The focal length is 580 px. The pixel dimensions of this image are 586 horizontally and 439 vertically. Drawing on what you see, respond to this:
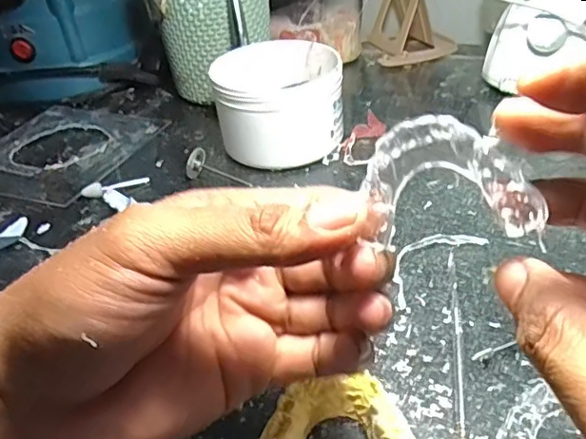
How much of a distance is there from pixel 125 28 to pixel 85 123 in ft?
0.36

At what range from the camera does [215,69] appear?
0.41 metres

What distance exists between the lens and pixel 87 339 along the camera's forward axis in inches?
6.31

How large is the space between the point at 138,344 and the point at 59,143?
0.35 m

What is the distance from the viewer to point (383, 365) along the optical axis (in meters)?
0.26

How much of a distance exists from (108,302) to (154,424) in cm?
5.3

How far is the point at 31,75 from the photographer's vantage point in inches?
20.68

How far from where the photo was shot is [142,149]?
45.0cm

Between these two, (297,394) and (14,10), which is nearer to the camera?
(297,394)

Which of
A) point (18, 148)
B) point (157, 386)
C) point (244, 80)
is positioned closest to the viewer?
point (157, 386)

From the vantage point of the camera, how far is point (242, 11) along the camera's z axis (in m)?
0.45

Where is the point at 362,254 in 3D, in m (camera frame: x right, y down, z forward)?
(0.021, 0.010, 0.171)

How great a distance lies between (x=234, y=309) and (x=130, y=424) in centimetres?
5.2

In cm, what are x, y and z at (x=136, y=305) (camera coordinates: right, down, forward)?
(-4.4, 2.4, 16.5)

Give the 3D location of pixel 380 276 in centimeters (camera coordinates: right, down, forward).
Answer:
(2.6, 1.7, 17.3)

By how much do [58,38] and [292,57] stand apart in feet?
0.72

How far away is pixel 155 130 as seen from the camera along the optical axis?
1.556 feet

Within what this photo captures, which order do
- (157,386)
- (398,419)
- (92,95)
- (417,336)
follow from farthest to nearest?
1. (92,95)
2. (417,336)
3. (398,419)
4. (157,386)

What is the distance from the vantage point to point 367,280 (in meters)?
0.17

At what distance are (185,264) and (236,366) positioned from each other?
0.06m

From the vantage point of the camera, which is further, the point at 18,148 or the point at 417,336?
the point at 18,148

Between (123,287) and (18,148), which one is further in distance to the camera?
(18,148)

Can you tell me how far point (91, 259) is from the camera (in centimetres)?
16.5
